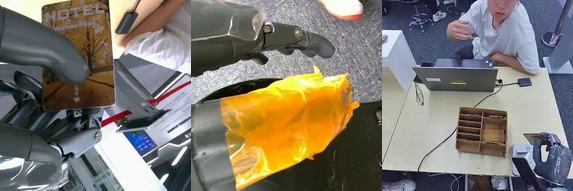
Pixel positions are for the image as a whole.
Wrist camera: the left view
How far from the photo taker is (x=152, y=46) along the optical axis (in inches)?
22.22

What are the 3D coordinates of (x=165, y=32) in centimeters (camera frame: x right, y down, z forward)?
(22.7, -20.4, 57.2)

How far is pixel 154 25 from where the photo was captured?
583mm

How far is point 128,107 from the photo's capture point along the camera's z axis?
61.42 inches

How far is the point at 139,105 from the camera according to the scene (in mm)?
1516

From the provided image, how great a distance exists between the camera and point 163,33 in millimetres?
571

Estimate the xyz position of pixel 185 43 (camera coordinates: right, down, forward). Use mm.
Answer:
(279, -161, 549)

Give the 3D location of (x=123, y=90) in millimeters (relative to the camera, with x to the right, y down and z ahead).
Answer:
(256, -45, 1592)

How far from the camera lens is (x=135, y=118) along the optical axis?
1.526 meters

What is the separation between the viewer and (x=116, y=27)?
0.532 metres

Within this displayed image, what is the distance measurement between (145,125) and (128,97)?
0.312 meters

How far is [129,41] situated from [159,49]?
10.1 centimetres

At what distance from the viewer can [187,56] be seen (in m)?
0.547

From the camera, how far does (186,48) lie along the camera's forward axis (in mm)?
546
